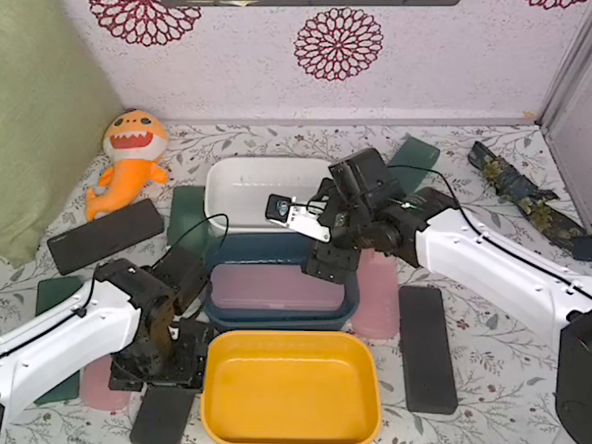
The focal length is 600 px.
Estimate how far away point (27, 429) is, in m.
0.85
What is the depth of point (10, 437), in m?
0.85
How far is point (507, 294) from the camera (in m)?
0.55
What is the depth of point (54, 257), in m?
1.02
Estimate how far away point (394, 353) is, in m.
0.93
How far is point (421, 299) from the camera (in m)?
0.97
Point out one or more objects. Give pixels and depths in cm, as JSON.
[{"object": "green pencil case", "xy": [49, 293], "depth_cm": 98.2}, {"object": "white storage box", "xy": [236, 185], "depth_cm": 112.6}, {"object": "orange shark plush toy", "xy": [133, 140], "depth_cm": 110.0}, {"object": "green pencil case", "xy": [411, 162], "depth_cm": 117.8}, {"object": "folded dark floral umbrella", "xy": [502, 173], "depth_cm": 110.5}, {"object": "green pencil case by white box", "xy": [188, 223], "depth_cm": 106.4}]
